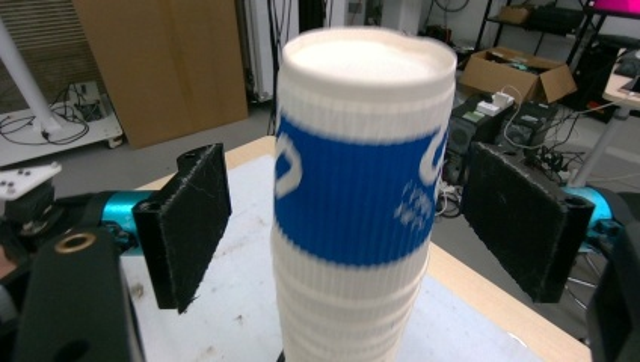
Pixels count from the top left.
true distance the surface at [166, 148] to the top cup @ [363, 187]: 2022 millimeters
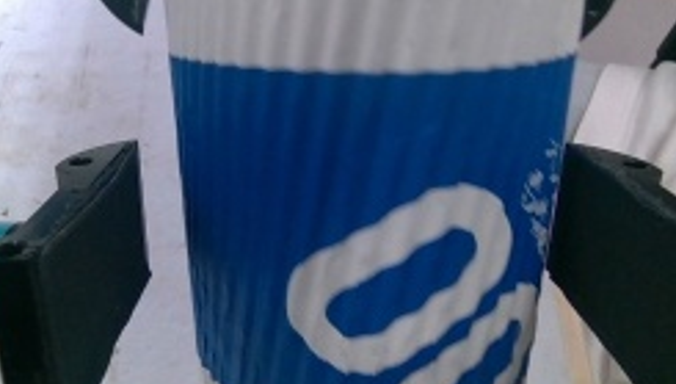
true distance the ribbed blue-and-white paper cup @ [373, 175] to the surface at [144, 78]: 177 millimeters
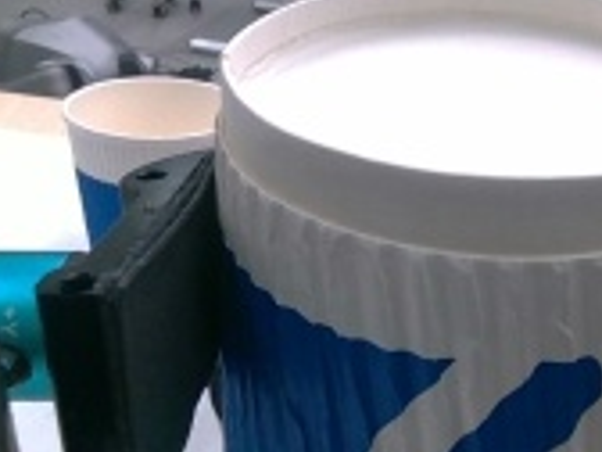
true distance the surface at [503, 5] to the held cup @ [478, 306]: 55 millimeters
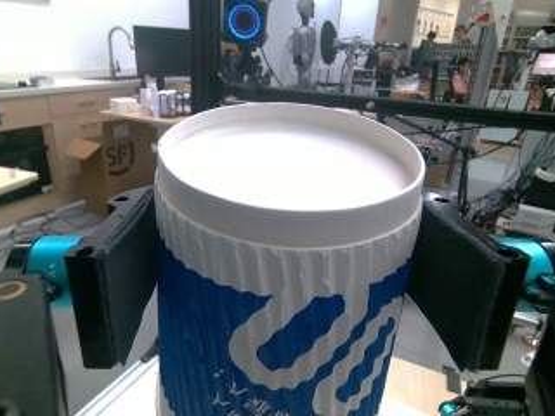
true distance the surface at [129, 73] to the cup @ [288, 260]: 3661 millimeters
